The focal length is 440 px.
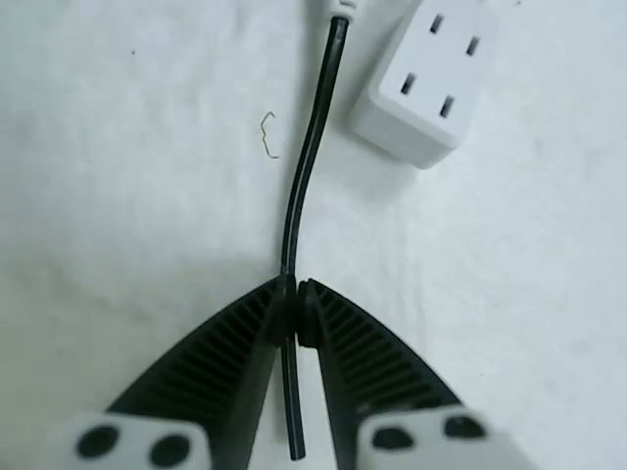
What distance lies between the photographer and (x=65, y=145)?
0.125 metres

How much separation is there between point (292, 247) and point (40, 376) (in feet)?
0.257

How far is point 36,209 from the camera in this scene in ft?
0.405

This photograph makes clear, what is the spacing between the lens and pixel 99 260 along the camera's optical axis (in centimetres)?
12.6

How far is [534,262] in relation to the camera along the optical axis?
14.8 cm

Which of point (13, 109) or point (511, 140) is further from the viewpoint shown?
point (511, 140)

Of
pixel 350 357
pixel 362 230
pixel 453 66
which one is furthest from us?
pixel 362 230

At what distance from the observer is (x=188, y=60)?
13.1 centimetres

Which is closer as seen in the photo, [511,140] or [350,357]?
[350,357]

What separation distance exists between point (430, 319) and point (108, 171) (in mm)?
107

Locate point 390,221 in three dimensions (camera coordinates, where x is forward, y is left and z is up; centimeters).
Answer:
(14.0, -2.1, 0.4)

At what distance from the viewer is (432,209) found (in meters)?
0.142

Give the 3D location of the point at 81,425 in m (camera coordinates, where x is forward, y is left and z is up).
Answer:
(0.072, 0.040, -0.031)

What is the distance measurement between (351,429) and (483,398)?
0.080m

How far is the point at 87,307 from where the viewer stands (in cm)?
12.5

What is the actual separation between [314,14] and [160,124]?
5.9 cm

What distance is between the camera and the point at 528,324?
14.7 centimetres

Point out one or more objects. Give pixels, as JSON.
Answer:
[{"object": "black cord", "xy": [305, 177]}]
